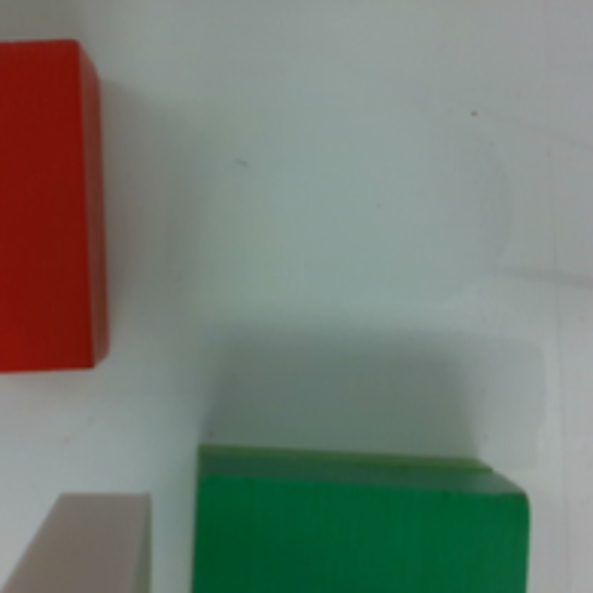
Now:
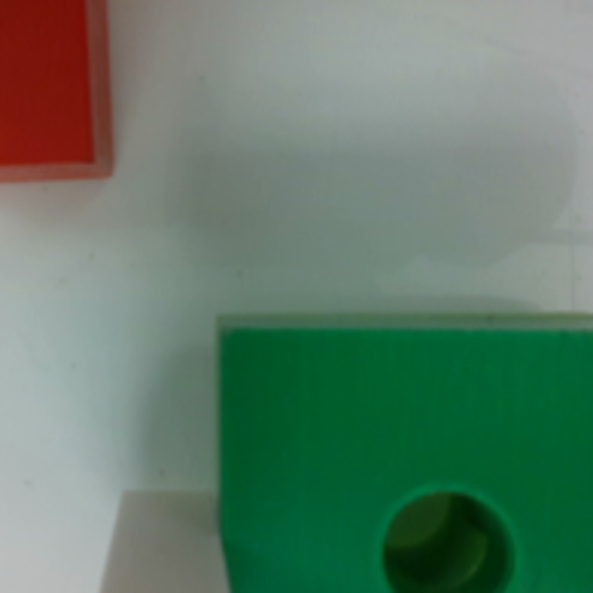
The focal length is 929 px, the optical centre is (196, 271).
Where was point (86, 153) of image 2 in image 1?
[88, 361]
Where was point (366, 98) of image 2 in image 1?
[313, 293]
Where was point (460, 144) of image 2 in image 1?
[390, 329]
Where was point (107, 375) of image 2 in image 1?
hidden
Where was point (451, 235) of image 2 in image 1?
[384, 402]
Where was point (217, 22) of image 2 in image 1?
[193, 234]
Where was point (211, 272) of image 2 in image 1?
[189, 433]
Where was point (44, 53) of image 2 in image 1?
[55, 286]
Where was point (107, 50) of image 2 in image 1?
[105, 259]
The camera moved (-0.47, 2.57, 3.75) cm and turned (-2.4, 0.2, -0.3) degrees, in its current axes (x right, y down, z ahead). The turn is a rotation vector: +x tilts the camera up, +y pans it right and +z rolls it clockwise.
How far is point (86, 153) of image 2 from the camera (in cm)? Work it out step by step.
Match in image 1: (88, 361)
Lens distortion: small
Without the rotation = (88, 361) rotated by (2.4, -0.2, 0.3) degrees = (85, 321)
Parallax in y = 321 - 153 = 168 px
Pixels from centre = 321 - 271 = 50 px
Depth = (focal length · move down - pixels from centre · move ahead) / parallax = (929 · 2.57 - 50 · 3.75) / 168 = (2387.53 - 187.5) / 168 = 2200.03 / 168 = 13.1 cm
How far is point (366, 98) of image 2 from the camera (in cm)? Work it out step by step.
Match in image 1: (313, 293)
Lens distortion: small
Without the rotation = (313, 293) rotated by (2.4, -0.2, 0.3) degrees = (310, 255)
Parallax in y = 255 - 98 = 157 px
Pixels from centre = 255 - 271 = -16 px
Depth = (focal length · move down - pixels from centre · move ahead) / parallax = (929 · 2.57 - (-16) · 3.75) / 157 = (2387.53 - (-60)) / 157 = 2447.53 / 157 = 15.6 cm
